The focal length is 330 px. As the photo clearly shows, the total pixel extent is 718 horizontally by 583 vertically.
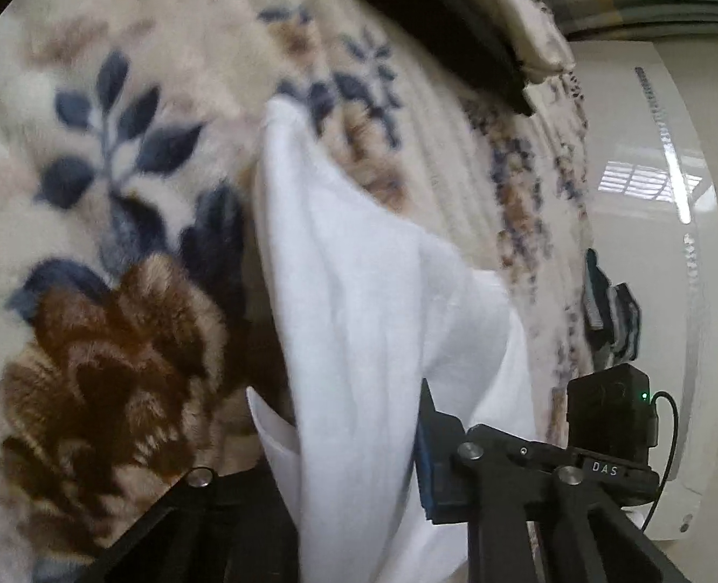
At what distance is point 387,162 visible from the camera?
18.5cm

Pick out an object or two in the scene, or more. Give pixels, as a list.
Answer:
- small white garment (358, 313)
- white care label (277, 437)

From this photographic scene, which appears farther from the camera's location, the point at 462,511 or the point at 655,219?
the point at 655,219

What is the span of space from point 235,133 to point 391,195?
9.9 centimetres

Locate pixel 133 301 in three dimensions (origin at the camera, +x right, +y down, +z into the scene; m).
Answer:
(-0.076, 0.003, 0.092)

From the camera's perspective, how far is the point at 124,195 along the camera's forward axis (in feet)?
0.29

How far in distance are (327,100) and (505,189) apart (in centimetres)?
23.3

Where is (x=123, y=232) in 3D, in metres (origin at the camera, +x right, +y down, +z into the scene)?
(-0.080, -0.020, 0.089)

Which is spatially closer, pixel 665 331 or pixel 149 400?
pixel 149 400

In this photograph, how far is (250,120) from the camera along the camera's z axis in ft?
0.40

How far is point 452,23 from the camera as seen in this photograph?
19.7 centimetres

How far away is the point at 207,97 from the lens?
0.11 m

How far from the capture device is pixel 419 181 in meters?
0.21

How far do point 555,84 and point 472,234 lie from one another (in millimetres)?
602

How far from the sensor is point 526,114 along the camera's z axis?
12.00 inches

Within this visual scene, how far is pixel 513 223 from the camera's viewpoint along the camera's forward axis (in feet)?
1.06

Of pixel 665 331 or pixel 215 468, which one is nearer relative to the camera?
pixel 215 468

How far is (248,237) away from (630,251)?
1064 mm
